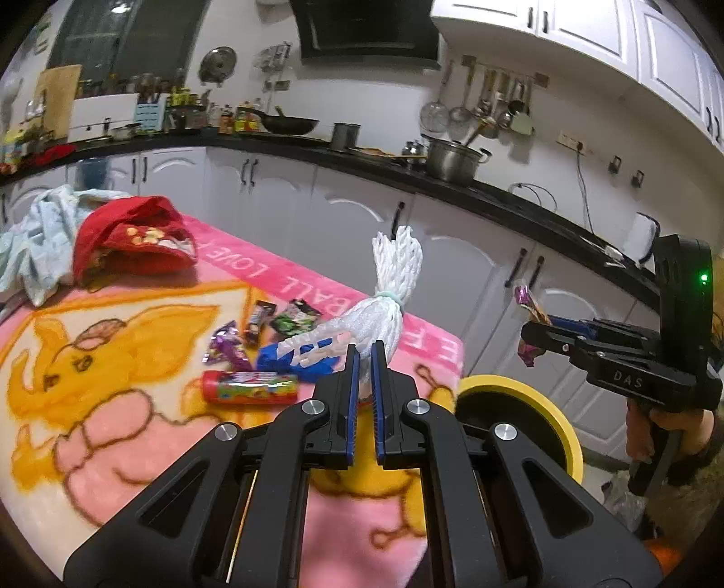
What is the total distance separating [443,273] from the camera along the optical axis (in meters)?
0.84

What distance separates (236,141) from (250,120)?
0.55m

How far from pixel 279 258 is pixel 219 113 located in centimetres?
180.9

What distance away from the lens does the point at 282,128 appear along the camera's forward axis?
1.18 metres

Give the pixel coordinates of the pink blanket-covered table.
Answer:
(113, 434)

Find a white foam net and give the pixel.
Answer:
(384, 312)

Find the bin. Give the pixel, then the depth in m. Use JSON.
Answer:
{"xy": [520, 407], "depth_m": 0.398}

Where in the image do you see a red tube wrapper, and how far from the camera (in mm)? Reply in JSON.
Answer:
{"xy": [248, 386], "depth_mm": 221}

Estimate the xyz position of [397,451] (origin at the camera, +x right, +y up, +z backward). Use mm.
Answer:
(10, -44, -65)

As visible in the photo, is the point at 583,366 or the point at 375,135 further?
the point at 375,135

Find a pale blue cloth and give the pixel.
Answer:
[36, 235]

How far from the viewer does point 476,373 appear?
886 mm

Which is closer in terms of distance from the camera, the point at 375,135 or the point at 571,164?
the point at 571,164

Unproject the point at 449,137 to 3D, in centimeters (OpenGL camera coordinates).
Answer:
(42.5, 72.5, -116.5)

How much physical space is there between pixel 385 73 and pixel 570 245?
1280 millimetres

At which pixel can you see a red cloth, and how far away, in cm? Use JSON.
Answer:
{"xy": [126, 235], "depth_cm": 28.2}

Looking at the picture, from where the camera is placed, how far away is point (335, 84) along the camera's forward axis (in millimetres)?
1341

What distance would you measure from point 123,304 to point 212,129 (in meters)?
1.64

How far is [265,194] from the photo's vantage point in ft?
3.70

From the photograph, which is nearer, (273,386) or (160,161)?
(273,386)

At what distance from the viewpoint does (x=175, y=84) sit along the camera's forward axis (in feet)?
3.92

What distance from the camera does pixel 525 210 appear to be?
0.91m

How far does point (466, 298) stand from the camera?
2.713 feet
